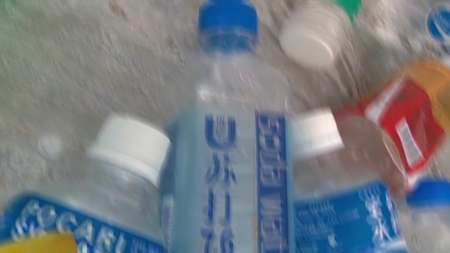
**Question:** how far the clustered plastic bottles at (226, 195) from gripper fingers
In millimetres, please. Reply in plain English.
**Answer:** Looks like 63mm.

